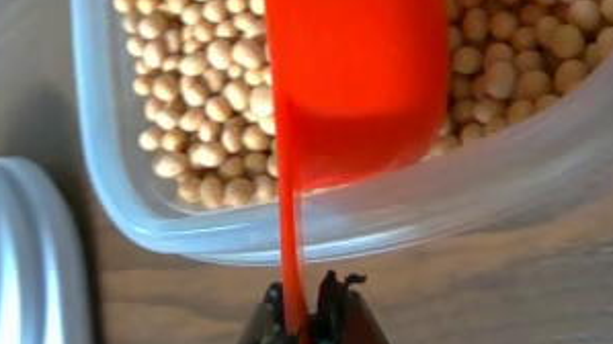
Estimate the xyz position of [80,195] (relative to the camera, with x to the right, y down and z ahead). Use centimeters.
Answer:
(-11.5, 1.1, 33.8)

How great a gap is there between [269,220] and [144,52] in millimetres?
73

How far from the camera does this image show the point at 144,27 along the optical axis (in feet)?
0.599

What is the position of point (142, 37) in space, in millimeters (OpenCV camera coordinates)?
(-46, -38, 184)

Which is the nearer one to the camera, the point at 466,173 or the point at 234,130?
the point at 466,173

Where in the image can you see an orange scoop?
(353, 13)

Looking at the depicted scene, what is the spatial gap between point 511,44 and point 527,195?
4.6 centimetres

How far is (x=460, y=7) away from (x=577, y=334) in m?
0.084

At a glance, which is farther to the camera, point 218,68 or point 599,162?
point 218,68

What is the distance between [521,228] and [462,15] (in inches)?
2.45

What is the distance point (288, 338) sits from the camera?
0.285 feet

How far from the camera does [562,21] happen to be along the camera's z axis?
12.9 centimetres

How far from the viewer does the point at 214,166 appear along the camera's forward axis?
0.171 meters

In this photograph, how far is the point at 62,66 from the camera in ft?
1.165

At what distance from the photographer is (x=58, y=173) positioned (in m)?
0.355

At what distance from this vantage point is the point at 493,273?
0.181m

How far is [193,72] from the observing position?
176 millimetres
